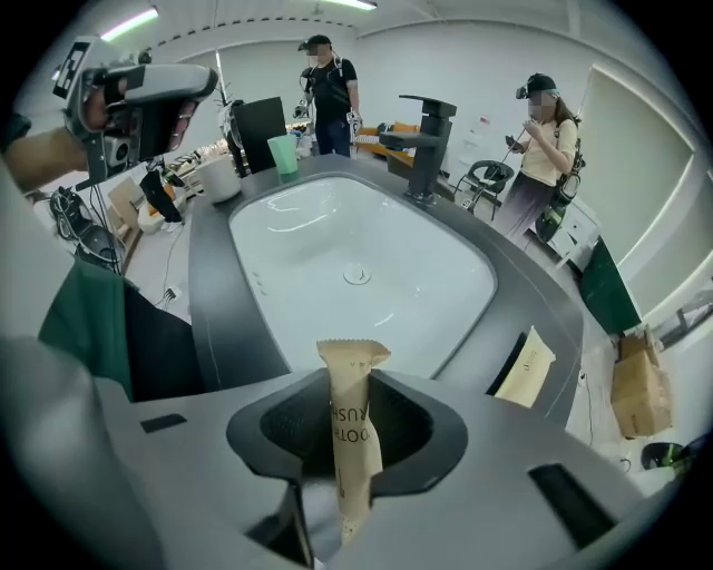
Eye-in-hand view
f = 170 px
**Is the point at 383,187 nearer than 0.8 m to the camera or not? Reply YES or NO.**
YES

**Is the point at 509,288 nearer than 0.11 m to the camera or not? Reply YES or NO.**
NO

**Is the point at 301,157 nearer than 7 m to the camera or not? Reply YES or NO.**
YES

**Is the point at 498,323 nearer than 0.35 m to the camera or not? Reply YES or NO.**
YES

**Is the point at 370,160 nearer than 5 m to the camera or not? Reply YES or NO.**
YES

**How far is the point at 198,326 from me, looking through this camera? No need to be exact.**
0.16 m

